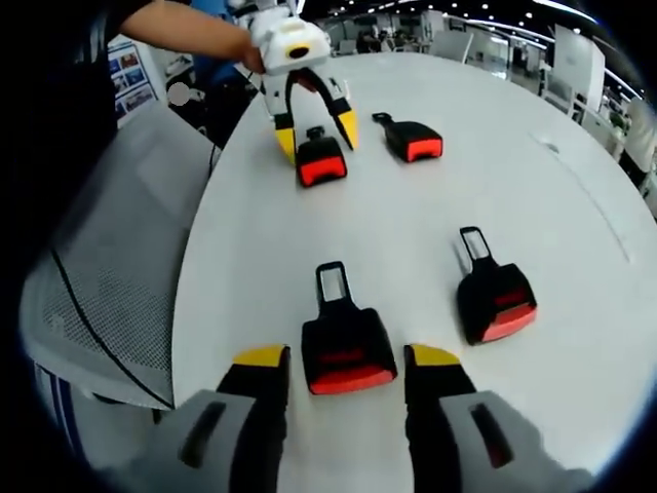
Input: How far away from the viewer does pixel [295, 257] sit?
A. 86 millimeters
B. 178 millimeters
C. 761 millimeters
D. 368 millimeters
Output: B.
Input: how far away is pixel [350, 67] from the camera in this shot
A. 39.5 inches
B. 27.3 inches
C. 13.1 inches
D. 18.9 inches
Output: B.
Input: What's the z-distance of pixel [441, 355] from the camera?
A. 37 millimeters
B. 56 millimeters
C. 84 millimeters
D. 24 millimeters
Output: C.
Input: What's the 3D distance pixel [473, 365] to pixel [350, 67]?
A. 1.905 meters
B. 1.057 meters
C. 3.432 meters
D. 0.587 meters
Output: B.
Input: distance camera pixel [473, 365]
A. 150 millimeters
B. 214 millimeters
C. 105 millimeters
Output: C.
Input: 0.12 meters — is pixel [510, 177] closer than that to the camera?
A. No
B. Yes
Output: A.
